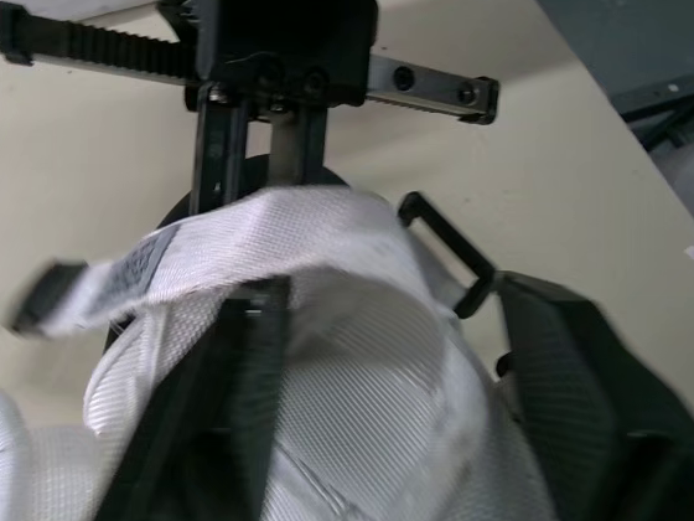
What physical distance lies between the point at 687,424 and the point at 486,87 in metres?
0.098

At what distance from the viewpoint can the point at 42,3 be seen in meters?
0.206

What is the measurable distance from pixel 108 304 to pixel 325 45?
3.06 inches

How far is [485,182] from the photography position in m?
0.183

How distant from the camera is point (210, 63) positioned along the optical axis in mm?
99

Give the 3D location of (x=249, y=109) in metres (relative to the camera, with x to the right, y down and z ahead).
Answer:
(-0.023, -0.036, 0.116)

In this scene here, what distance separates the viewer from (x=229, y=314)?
83mm

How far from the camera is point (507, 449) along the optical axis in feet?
0.291

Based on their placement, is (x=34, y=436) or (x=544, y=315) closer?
(x=544, y=315)

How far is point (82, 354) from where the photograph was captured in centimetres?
15.9

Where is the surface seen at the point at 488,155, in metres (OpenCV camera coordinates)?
(0.055, -0.041, 0.189)

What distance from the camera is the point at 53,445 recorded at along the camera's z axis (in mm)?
110

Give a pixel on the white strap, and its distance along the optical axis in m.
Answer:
[305,231], 0.095 m

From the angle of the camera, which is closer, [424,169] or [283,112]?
[283,112]

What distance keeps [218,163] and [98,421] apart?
67 millimetres

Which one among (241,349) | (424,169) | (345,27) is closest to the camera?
(241,349)

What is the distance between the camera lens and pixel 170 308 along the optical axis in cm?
10.4

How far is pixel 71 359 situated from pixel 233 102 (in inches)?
4.09
